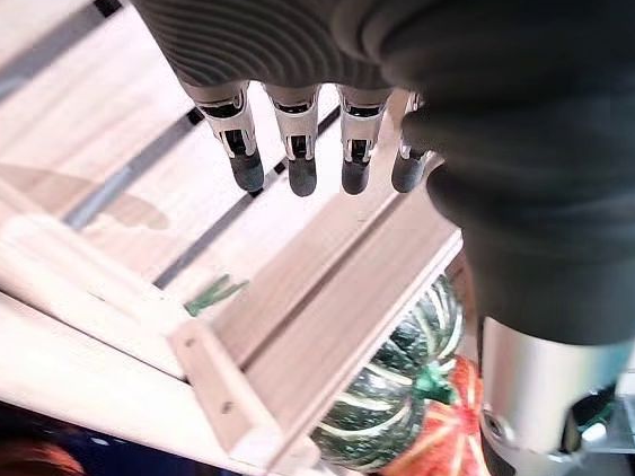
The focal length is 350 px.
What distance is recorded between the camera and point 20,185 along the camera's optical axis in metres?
0.217

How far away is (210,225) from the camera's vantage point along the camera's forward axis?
11.25 inches

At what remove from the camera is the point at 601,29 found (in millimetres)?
38

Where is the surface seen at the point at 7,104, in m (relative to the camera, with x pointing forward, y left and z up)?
(0.204, 0.168, 0.072)

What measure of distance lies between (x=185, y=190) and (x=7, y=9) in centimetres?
12.6

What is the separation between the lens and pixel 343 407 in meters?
0.265

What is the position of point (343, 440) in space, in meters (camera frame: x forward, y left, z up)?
(0.274, -0.021, -0.164)

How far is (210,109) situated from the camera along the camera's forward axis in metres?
0.124

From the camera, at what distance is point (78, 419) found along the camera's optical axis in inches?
5.57

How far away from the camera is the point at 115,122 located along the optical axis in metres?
0.233

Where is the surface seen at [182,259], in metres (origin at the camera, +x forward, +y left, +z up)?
(0.283, 0.106, -0.018)

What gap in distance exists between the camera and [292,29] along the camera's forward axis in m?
0.072

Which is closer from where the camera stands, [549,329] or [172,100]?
[549,329]

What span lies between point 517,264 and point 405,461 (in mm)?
424

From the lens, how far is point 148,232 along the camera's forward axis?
0.263 metres

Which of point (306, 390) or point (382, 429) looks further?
point (382, 429)

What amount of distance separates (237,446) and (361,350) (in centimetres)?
9.9

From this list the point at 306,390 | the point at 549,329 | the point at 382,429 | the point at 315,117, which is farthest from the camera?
the point at 382,429

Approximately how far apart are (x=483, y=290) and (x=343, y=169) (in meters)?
0.118

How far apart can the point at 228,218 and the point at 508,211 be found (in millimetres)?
260

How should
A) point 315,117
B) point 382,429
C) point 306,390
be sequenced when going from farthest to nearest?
1. point 382,429
2. point 306,390
3. point 315,117

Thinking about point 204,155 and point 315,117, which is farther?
point 204,155
